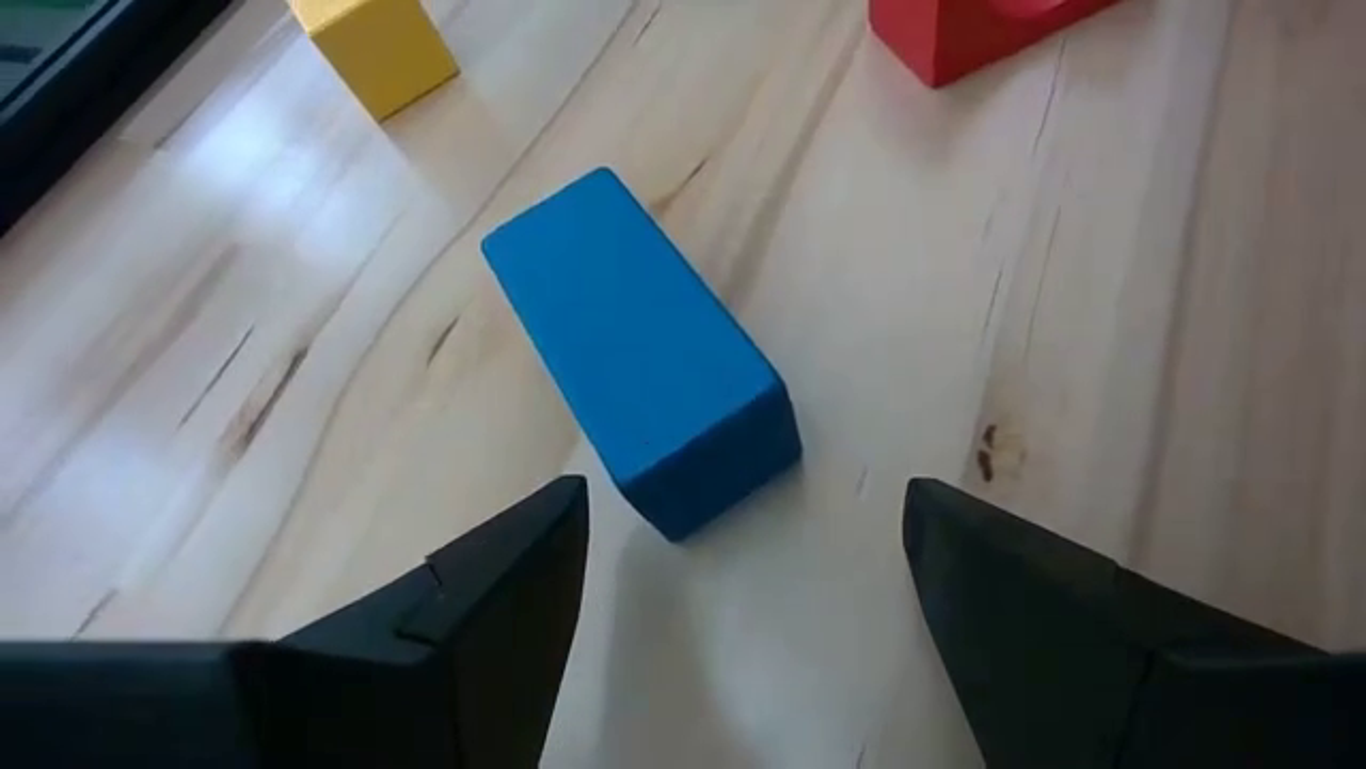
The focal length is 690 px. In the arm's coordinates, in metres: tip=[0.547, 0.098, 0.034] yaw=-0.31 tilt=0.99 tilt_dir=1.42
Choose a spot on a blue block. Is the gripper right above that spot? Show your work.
Blue block: at (643, 353)
Where the gripper would land: (765, 544)
Gap right in the image ≈ -0.013 m
Gap up in the image ≈ 0.020 m
Image right, in the arm's axes = (cos(yaw), sin(yaw)) = (cos(-0.31), sin(-0.31)) = (0.952, -0.305)
Image up, in the arm's axes = (-sin(yaw), cos(yaw)) = (0.305, 0.952)
Move = gap right * image right + gap up * image up = -0.013 * (0.952, -0.305) + 0.020 * (0.305, 0.952) = (-0.006, 0.023) m
Target = tip + move = (0.547, 0.098) + (-0.006, 0.023) = (0.541, 0.121) m
Length of the move = sqrt((-0.006)^2 + 0.023^2) = 0.024 m
Lined up (within 0.02 m)? 0.024 >= 0.02, so no
